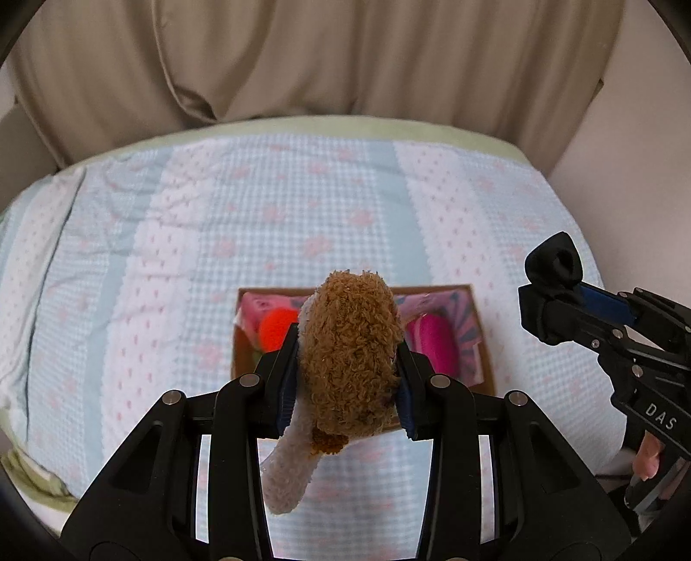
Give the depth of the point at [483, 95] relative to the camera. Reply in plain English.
About 0.566 m.
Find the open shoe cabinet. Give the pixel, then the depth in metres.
This photo doesn't show any open shoe cabinet.
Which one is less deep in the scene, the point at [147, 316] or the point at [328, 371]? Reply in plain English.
Going with the point at [328, 371].
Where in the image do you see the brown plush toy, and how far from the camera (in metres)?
[350, 358], 0.087 m
